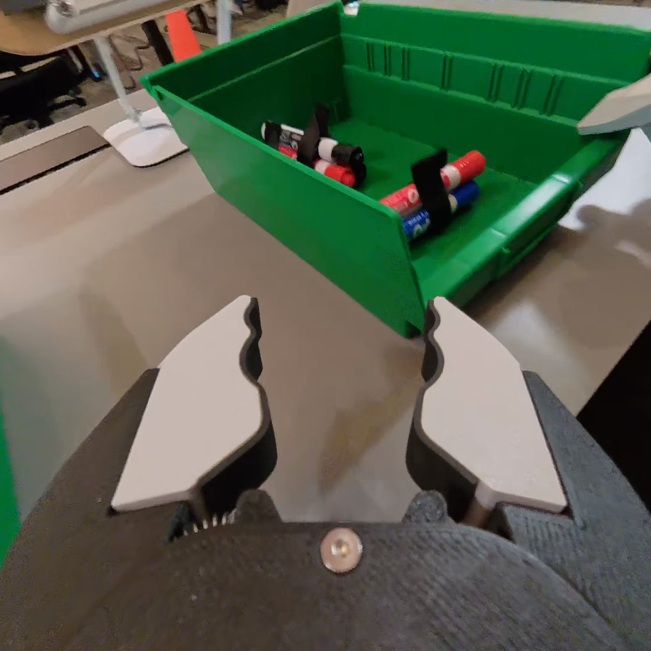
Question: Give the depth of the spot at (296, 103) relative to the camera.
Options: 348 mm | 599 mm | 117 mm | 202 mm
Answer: 348 mm

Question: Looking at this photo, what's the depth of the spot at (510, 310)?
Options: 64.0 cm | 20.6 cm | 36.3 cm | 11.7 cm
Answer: 20.6 cm

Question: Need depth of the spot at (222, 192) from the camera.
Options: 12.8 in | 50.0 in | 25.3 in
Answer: 12.8 in

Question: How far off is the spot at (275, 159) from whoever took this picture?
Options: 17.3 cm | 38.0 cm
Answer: 17.3 cm

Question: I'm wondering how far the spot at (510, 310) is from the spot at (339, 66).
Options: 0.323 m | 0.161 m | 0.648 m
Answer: 0.323 m

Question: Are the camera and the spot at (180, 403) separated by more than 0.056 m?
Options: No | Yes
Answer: Yes

